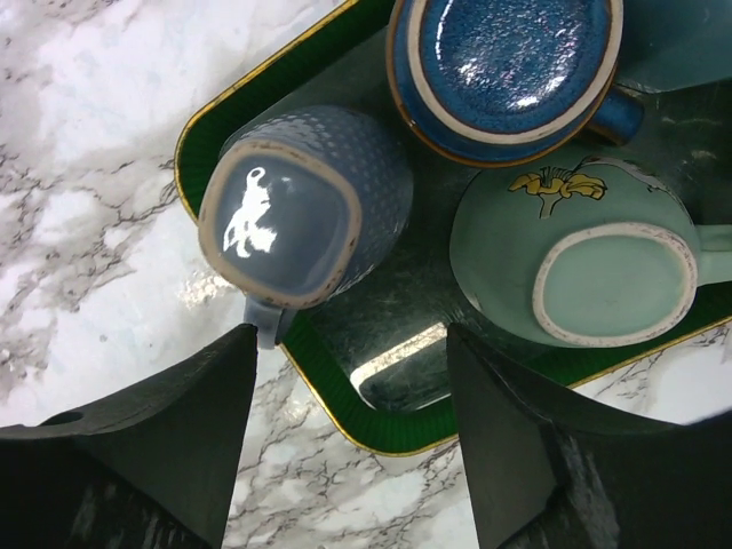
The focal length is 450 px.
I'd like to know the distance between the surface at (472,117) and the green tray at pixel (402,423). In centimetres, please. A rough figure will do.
16 cm

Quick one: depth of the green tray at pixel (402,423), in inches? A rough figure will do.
9 in

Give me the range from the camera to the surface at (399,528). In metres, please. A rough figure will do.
0.26 m

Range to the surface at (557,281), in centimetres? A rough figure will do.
14 cm

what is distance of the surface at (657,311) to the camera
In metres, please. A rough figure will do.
0.14 m

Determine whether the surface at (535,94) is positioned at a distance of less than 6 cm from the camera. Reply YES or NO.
NO

